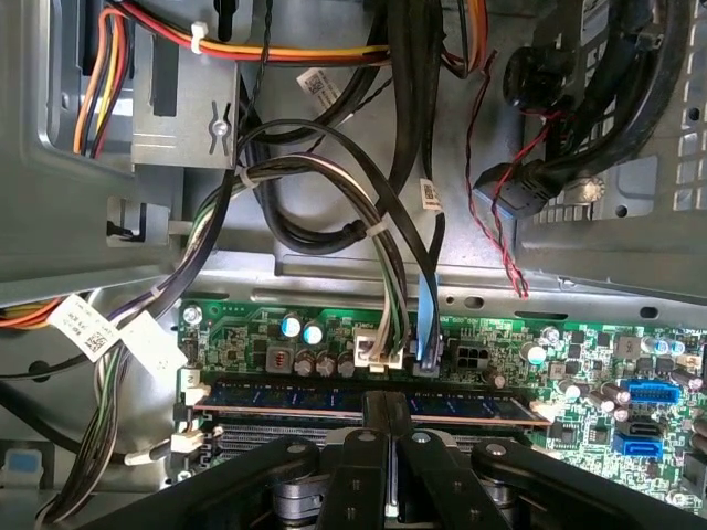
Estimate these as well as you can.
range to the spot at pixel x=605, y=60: 11.4 cm.
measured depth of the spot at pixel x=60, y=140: 17.3 cm.
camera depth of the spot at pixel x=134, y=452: 19.9 cm.
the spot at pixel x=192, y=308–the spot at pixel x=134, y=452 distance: 7.6 cm.
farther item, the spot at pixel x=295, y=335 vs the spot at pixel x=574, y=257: The spot at pixel x=295, y=335.
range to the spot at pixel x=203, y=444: 18.0 cm.
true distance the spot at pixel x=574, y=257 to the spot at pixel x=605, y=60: 6.4 cm.
